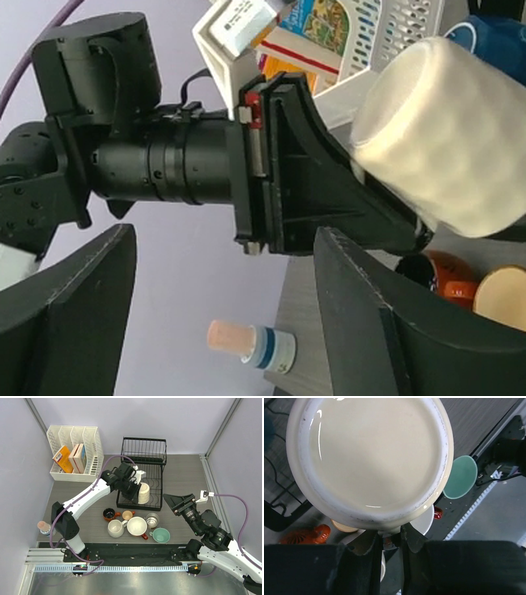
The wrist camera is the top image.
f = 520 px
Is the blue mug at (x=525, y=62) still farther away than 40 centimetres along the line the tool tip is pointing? no
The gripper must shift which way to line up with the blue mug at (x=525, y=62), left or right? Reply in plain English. From the hand's current position, the blue mug at (x=525, y=62) is to the right.
